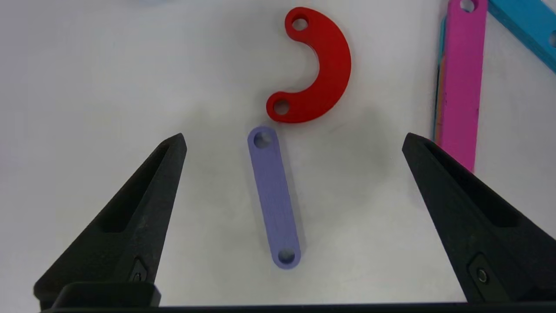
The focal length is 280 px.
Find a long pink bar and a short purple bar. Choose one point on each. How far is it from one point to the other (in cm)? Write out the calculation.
Long pink bar: at (458, 82), depth ≈ 15.7 cm
Short purple bar: at (273, 199), depth ≈ 16.8 cm
Offset across the image ≈ 12.4 cm
Depth offset = 16.8 - 15.7 = 1.1 cm
Straight-line distance = sqrt(offset across the image^2 + depth offset^2) = sqrt(12.4^2 + 1.1^2) = 12.4 cm
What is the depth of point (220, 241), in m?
0.177
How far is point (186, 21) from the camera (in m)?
0.177
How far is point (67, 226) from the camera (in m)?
0.184
